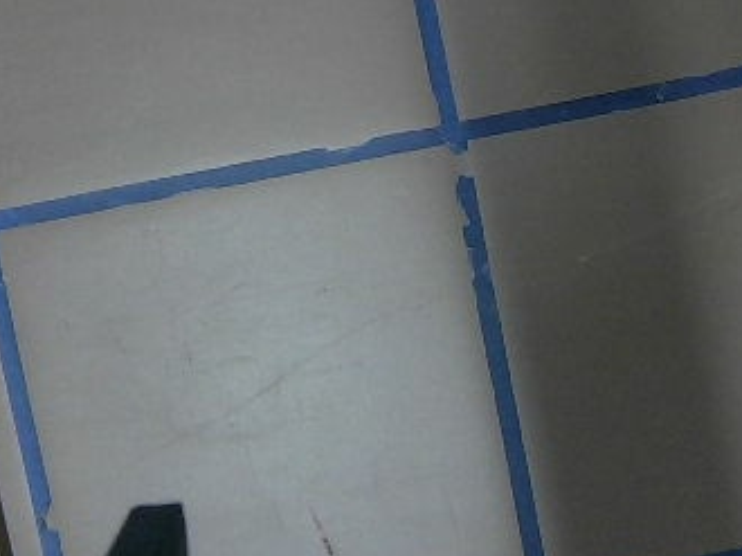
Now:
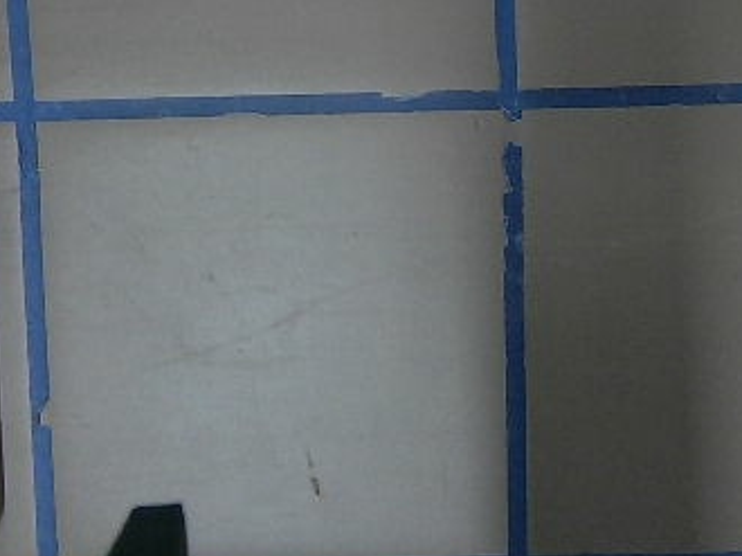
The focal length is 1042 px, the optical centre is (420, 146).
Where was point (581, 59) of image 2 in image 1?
[516, 82]
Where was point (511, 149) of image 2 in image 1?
[463, 182]
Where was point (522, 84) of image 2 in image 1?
[463, 116]
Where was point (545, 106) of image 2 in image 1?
[489, 134]
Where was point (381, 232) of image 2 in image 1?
[349, 285]
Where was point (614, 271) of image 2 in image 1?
[586, 285]
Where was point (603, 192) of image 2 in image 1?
[561, 209]
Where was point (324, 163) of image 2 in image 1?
[282, 225]
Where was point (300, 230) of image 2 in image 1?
[269, 296]
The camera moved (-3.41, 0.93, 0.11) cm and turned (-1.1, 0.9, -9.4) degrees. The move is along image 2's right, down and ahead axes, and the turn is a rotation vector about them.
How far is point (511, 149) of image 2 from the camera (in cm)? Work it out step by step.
Same point in image 1: (463, 182)
Lens distortion: small
Corrected for the turn = (463, 182) rotated by (1.1, -0.9, 9.4) degrees = (442, 167)
Disparity in x = 442 - 511 = -69 px
Pixels from centre = 442 - 420 = 22 px
Depth = (focal length * move right - pixels from centre * move ahead) / disparity = (1042 * (-3.41) - 22 * 0.11) / (-69) = (-3553.22 - 2.42) / (-69) = -3555.64 / (-69) = 51.5 cm
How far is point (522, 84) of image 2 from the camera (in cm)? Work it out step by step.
Same point in image 1: (463, 116)
Lens distortion: small
Corrected for the turn = (463, 116) rotated by (1.1, -0.9, 9.4) degrees = (453, 102)
Disparity in x = 453 - 522 = -69 px
Pixels from centre = 453 - 420 = 33 px
Depth = (focal length * move right - pixels from centre * move ahead) / disparity = (1042 * (-3.41) - 33 * 0.11) / (-69) = (-3553.22 - 3.63) / (-69) = -3556.85 / (-69) = 51.5 cm
